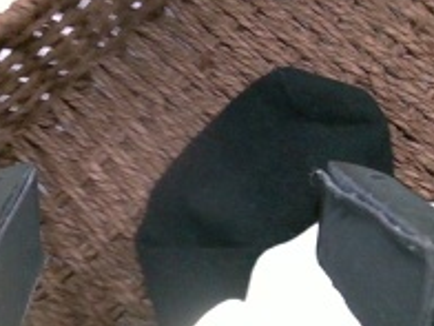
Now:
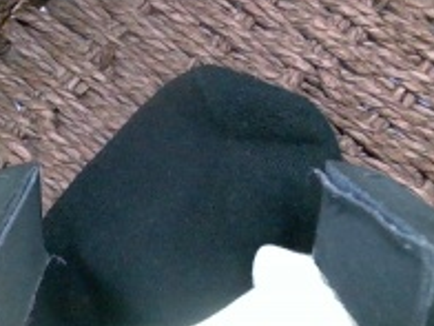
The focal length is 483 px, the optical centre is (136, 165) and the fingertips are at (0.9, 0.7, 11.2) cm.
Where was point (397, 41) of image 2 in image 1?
[430, 54]
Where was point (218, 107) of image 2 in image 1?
[295, 96]
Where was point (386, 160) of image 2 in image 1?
[421, 142]
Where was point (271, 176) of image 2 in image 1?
[334, 150]
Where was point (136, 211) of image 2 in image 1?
[218, 182]
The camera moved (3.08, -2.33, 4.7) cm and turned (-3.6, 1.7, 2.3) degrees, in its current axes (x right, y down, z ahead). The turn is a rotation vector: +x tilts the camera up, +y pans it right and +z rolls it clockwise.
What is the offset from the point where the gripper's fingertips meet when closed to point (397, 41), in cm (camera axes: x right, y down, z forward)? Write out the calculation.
In image 1: (430, 54)
Lens distortion: small
Without the rotation = (430, 54) rotated by (3.6, -1.7, -2.3) degrees = (410, 12)
Disparity in y = 12 - 41 = -29 px
Pixels from centre = 12 - 165 = -153 px
Depth = (focal length * move down - pixels from centre * move ahead) / disparity = (483 * (-2.33) - (-153) * 4.7) / (-29) = (-1125.39 - (-719.1)) / (-29) = -406.29 / (-29) = 14.0 cm
Right of the camera = (x - centre x) * depth / focal length = (397 - 136) * 14.0 / 483 = 7.6 cm
Down from the camera = (y - centre y) * depth / focal length = (41 - 165) * 14.0 / 483 = -3.6 cm
From the fingertips = (right, down, depth) - fingertips = (7.6, -3.6, 14.0) - (0.9, 0.7, 11.2) = (6.7, -4.3, 2.8) cm
Between the fingers? no
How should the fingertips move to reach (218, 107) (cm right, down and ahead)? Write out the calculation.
In image 1: (295, 96)
Lens distortion: small
Without the rotation = (295, 96) rotated by (3.6, -1.7, -2.3) degrees = (277, 59)
Disparity in x = 277 - 218 = 59 px
Pixels from centre = 277 - 136 = 141 px
Depth = (focal length * move right - pixels from centre * move ahead) / disparity = (483 * 3.08 - 141 * 4.7) / 59 = (1487.64 - 662.7) / 59 = 824.94 / 59 = 14.0 cm
Right of the camera = (x - centre x) * depth / focal length = (218 - 136) * 14.0 / 483 = 2.4 cm
Down from the camera = (y - centre y) * depth / focal length = (107 - 165) * 14.0 / 483 = -1.7 cm
From the fingertips = (right, down, depth) - fingertips = (2.4, -1.7, 14.0) - (0.9, 0.7, 11.2) = (1.5, -2.4, 2.8) cm
Between the fingers? no
